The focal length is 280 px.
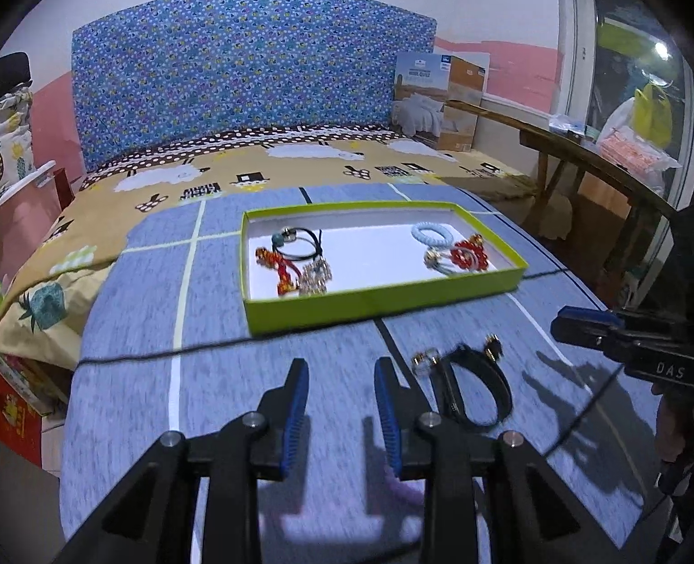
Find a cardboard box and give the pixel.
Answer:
(439,100)

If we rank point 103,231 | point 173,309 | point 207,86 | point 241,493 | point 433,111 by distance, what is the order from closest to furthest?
point 241,493 < point 173,309 < point 103,231 < point 207,86 < point 433,111

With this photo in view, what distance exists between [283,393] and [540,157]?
91.6cm

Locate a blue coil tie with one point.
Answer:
[432, 232]

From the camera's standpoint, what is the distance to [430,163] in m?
0.949

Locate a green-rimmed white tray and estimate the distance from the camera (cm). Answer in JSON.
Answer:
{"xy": [380, 299], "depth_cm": 20.8}

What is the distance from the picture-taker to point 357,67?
1.156 m

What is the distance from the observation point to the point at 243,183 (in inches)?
24.90

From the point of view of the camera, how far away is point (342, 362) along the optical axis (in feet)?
0.605

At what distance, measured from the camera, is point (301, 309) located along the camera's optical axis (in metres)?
0.190

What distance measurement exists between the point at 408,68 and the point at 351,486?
1626 mm

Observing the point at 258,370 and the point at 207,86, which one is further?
the point at 207,86

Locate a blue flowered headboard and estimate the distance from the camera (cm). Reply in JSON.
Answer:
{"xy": [253, 81], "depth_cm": 101.3}

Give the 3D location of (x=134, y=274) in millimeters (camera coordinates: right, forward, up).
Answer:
(-223, 232, 10)

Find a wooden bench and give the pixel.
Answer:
(584, 159)

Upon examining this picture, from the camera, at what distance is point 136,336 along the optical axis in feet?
0.574

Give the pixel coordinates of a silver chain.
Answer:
(315, 274)

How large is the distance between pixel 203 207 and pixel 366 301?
0.993 ft

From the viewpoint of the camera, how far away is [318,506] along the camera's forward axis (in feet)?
0.353

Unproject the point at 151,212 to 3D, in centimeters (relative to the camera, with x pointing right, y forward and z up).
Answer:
(-42.2, 48.3, 15.7)

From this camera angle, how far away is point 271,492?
11.1 cm

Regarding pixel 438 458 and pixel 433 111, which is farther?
pixel 433 111

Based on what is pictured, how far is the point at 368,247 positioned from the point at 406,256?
0.138ft
